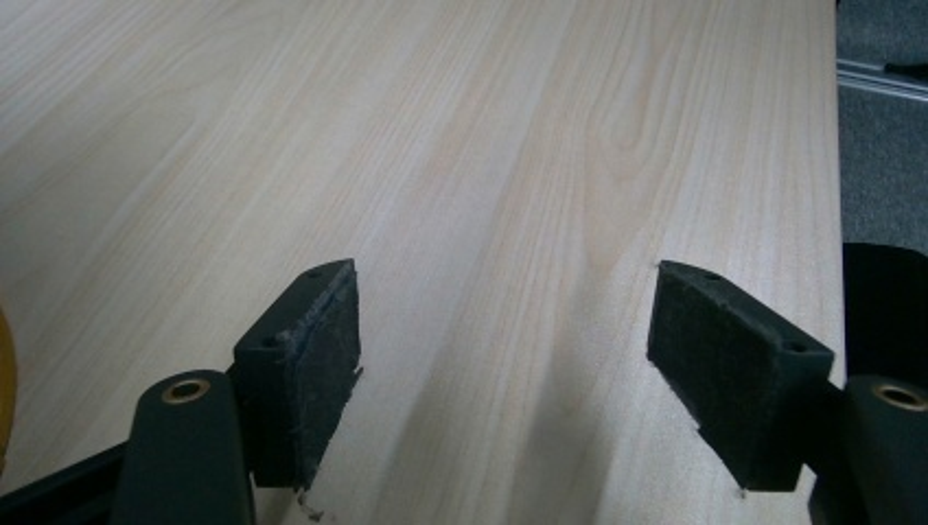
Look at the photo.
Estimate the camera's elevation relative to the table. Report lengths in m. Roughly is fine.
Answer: 0.13 m
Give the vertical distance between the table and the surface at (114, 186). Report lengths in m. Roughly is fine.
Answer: 0.00 m
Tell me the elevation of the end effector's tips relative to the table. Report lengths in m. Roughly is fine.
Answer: 0.03 m
